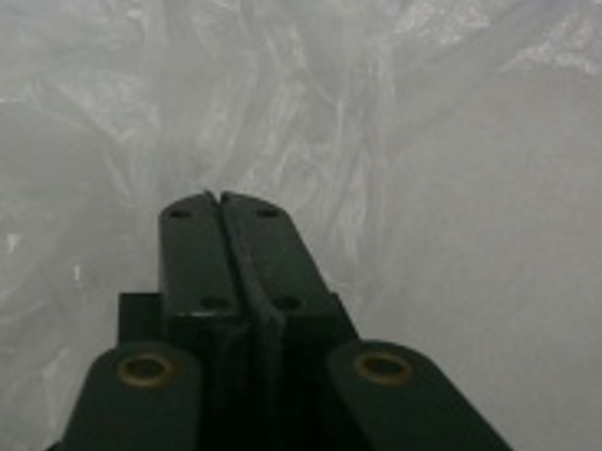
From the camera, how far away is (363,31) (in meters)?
0.150

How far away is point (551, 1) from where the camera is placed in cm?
15.6

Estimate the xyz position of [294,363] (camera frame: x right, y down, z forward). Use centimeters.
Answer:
(-0.1, 1.5, 7.8)

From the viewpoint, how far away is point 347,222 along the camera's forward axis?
13.2 cm

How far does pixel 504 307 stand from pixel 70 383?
0.255ft

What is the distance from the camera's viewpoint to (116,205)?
0.408 feet

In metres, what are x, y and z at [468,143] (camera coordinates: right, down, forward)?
(0.031, -0.016, 0.145)

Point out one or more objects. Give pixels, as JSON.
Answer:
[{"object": "crumpled film", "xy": [8, 139]}]

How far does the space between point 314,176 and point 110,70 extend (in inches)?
1.87

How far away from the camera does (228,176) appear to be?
13.0cm

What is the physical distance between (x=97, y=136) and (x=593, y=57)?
3.90 inches

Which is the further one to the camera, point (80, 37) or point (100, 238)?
point (80, 37)

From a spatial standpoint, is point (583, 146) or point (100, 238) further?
point (583, 146)

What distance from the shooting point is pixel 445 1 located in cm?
15.4

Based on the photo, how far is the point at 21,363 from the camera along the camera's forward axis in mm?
112

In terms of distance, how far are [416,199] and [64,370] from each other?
7.2 cm

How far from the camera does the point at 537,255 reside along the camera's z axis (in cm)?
14.0
